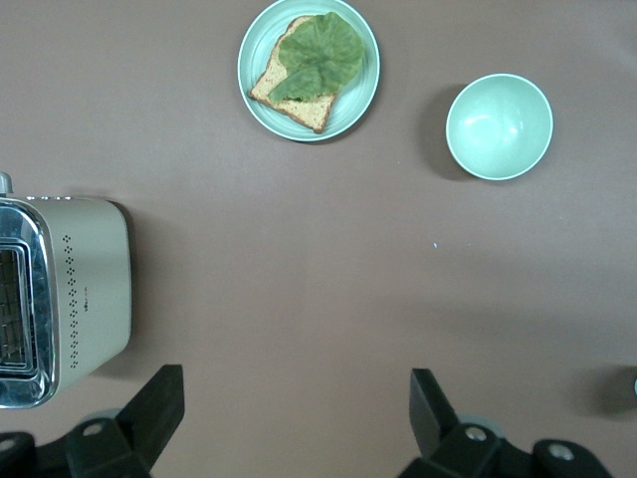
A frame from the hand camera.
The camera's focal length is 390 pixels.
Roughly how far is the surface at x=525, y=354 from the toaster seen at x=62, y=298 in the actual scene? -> about 63.8 centimeters
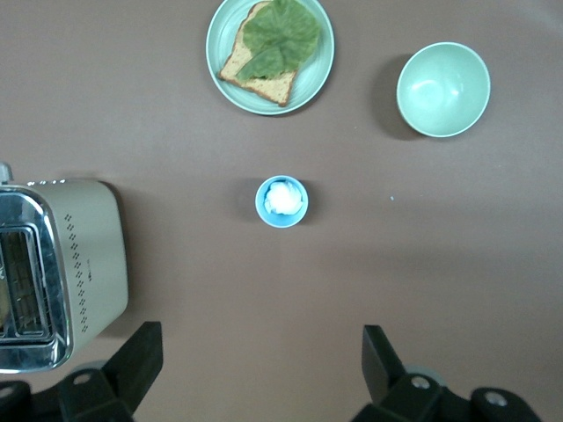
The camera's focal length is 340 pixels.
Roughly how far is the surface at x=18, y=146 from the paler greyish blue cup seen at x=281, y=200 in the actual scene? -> about 46.7 centimeters
